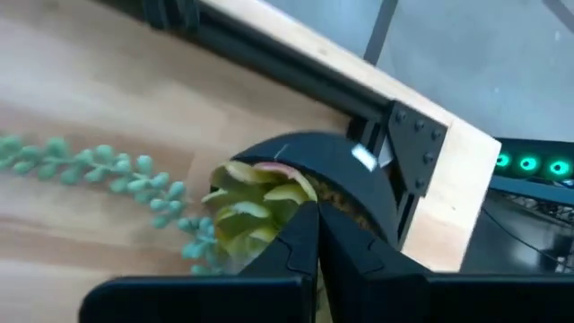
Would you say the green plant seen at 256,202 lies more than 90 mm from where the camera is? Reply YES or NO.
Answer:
YES
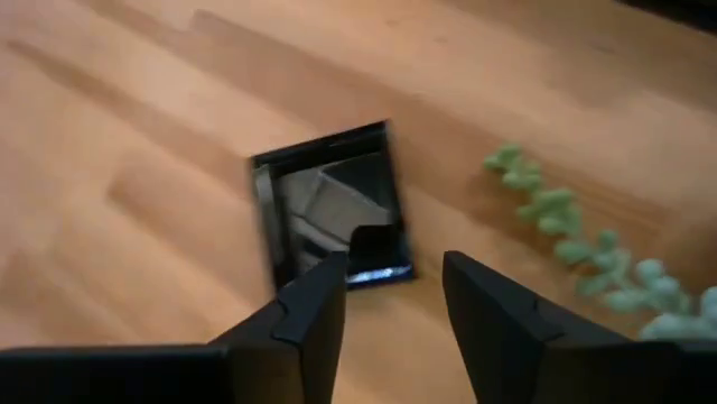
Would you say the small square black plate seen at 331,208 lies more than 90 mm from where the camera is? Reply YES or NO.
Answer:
YES
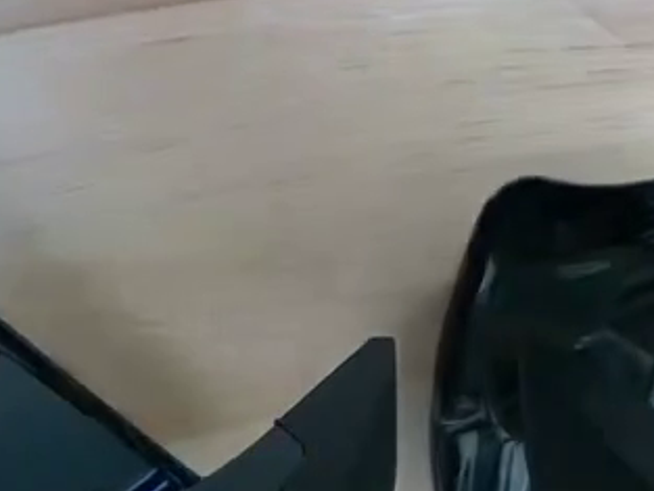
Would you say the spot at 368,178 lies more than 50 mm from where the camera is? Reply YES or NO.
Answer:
YES
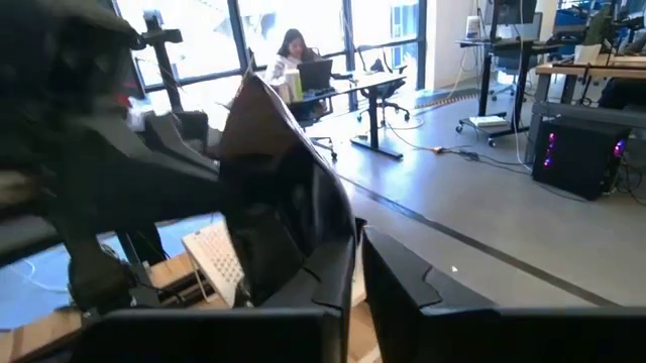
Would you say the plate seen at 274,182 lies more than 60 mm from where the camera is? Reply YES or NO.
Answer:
YES
